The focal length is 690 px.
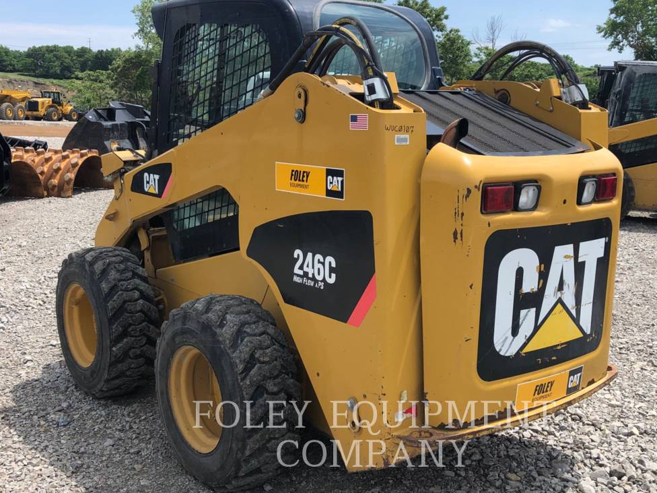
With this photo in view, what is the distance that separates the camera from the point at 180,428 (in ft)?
10.7

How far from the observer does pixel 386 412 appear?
262 centimetres

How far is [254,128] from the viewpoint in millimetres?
3081

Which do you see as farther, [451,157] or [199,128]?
[199,128]

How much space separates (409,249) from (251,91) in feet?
4.50

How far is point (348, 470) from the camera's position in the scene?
8.92 feet

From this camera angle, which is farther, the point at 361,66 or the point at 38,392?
the point at 38,392

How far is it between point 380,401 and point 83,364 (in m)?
2.31

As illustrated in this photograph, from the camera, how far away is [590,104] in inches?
132

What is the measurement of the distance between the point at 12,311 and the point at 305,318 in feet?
12.8

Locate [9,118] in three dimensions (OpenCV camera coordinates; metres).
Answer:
(-15.41, -6.21, 34.16)

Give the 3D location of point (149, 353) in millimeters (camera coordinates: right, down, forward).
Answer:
(-1011, 603, 3957)

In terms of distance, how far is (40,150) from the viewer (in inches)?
506

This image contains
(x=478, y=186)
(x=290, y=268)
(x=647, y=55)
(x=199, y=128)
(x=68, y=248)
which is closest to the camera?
(x=478, y=186)

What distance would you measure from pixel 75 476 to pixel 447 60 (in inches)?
1281

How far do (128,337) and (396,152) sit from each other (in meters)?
2.09

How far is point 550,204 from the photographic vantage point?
105 inches

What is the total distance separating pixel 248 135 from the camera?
3.12 m

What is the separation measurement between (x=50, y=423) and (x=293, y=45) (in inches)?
97.6

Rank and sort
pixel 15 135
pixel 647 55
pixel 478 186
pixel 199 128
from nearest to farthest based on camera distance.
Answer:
pixel 478 186, pixel 199 128, pixel 15 135, pixel 647 55

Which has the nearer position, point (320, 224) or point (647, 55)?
point (320, 224)

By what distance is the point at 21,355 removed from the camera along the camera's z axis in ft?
16.3

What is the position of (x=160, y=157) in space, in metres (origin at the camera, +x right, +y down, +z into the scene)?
(-0.92, -0.49, 3.83)
